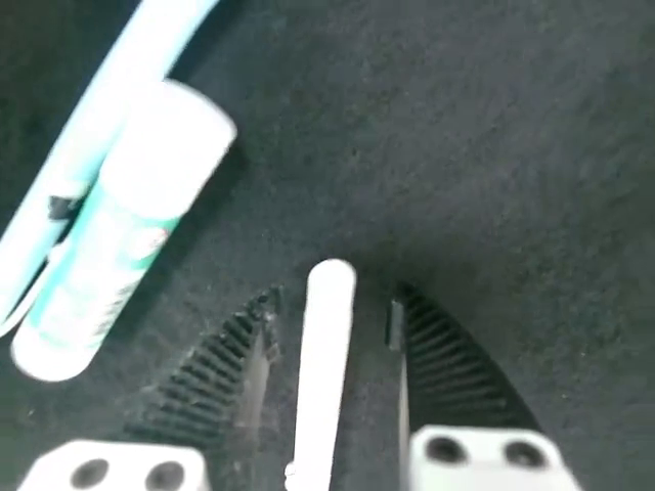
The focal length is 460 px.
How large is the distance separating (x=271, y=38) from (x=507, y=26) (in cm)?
5.2

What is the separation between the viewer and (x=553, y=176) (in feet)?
0.382

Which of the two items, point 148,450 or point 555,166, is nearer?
point 148,450

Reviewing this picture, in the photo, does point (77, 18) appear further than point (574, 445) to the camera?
No

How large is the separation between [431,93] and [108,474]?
0.099 m

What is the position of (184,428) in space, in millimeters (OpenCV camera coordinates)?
(-25, 34, 85)

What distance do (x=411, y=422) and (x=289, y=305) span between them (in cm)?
5.6

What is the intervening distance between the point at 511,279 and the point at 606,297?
2.8 cm

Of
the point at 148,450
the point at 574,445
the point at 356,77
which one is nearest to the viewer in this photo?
the point at 148,450

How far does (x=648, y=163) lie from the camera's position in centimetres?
11.4

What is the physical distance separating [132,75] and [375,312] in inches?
3.43

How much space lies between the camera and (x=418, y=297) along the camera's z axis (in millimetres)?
124

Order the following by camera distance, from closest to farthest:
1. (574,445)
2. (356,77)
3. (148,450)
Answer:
(148,450) → (356,77) → (574,445)

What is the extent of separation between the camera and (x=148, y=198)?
0.105 m

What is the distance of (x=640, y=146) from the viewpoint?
0.369 ft

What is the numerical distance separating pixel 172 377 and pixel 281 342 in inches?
1.61

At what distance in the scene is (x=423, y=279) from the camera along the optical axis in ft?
0.428

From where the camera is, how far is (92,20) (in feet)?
0.339

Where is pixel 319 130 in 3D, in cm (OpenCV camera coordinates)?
(0.0, -2.7, 11.3)

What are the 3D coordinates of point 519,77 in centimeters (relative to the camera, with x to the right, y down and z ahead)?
(4.6, -3.8, 10.6)

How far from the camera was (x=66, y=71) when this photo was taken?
108 millimetres

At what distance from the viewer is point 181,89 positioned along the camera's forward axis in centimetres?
10.9

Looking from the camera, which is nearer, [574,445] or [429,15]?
[429,15]
